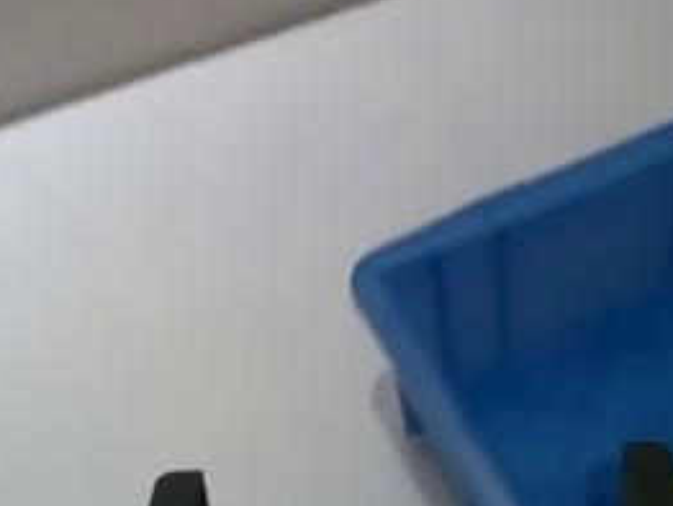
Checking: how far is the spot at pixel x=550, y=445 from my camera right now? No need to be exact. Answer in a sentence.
The scene depth at the spot at pixel x=550, y=445 is 34 centimeters.
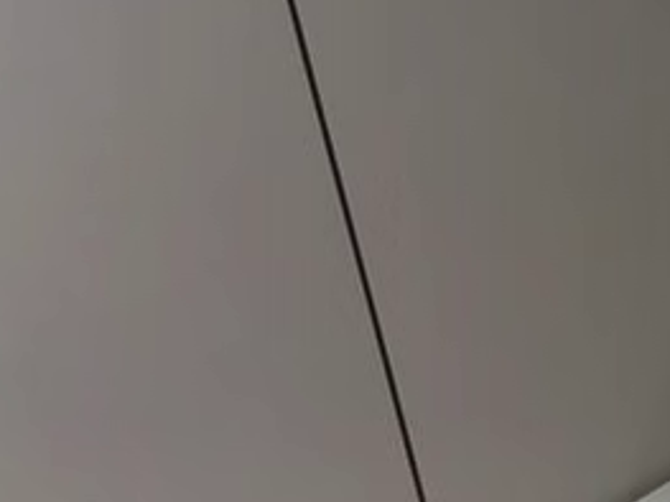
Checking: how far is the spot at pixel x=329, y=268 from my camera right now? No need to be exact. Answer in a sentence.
The scene depth at the spot at pixel x=329, y=268 is 56 centimeters.
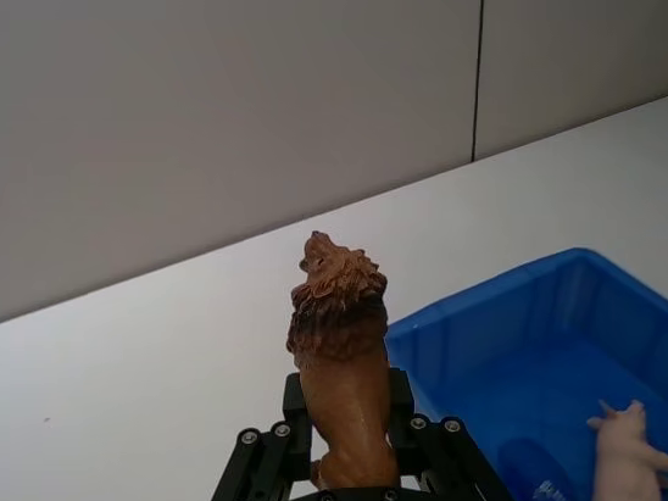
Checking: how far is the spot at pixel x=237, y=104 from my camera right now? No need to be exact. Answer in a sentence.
The scene depth at the spot at pixel x=237, y=104 is 45 centimeters.
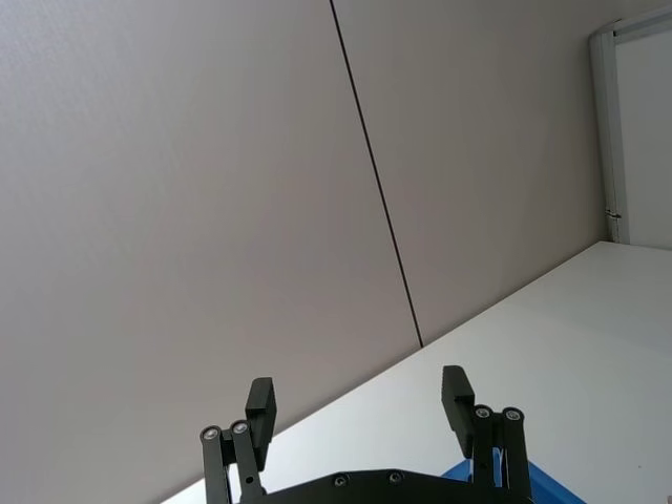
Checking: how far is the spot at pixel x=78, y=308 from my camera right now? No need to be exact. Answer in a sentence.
The scene depth at the spot at pixel x=78, y=308 is 41 centimeters.
